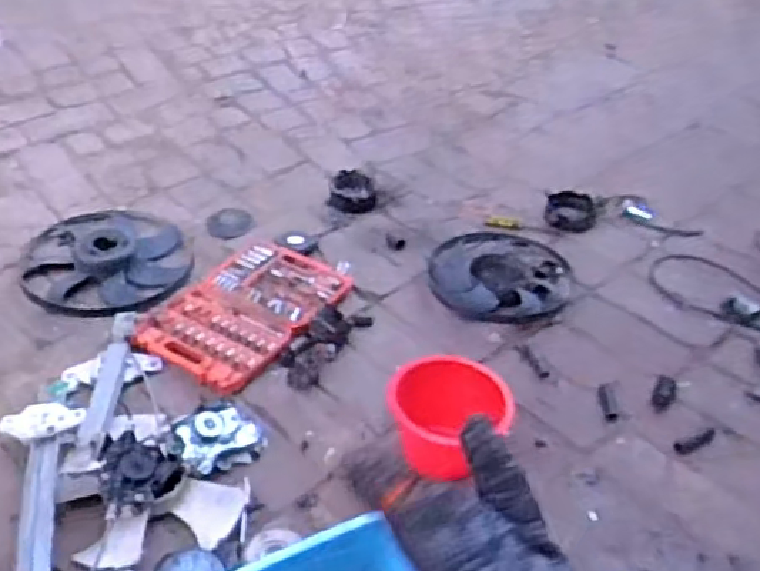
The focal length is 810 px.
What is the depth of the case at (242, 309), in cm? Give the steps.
Opposite edges: (130, 342), (352, 279)
True span ~ 43.3 cm
Span in pixels = sqrt((352 - 130)**2 + (342 - 279)**2) = 231 px
Depth = focal length * true span / span in pixels = 810 * 43.3 / 231 = 151.8 cm
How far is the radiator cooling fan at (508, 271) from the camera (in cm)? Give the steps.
Opposite edges: (426, 270), (572, 284)
True span ~ 28.7 cm
Span in pixels = sqrt((572 - 426)**2 + (284 - 270)**2) = 147 px
Depth = focal length * true span / span in pixels = 810 * 28.7 / 147 = 158.1 cm
